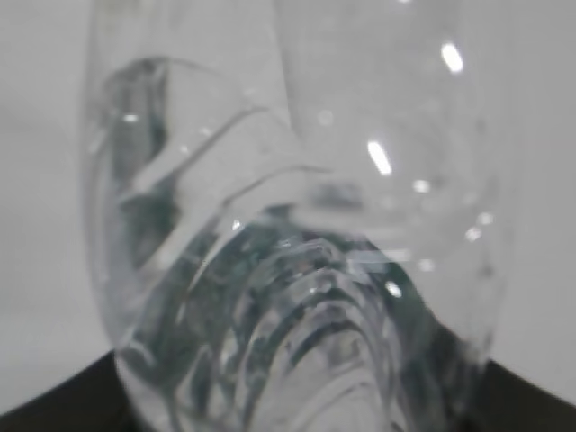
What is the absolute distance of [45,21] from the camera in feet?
1.10

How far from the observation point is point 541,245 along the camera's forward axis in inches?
12.86

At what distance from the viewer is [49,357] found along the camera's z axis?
0.29 metres

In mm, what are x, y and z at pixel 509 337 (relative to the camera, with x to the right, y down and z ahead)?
(160, 100, 325)

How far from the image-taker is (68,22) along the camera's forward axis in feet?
1.10

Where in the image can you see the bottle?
[297, 271]

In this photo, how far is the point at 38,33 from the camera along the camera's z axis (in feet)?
1.10

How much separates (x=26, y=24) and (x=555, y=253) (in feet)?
1.40

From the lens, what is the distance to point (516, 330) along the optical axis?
0.32 metres

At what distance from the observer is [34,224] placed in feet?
1.01

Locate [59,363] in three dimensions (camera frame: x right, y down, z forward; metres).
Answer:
(-0.152, 0.108, 0.294)

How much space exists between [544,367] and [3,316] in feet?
1.18

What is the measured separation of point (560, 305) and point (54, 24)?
0.42 metres

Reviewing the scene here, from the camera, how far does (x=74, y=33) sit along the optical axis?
33.5 centimetres

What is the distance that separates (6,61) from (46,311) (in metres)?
0.19
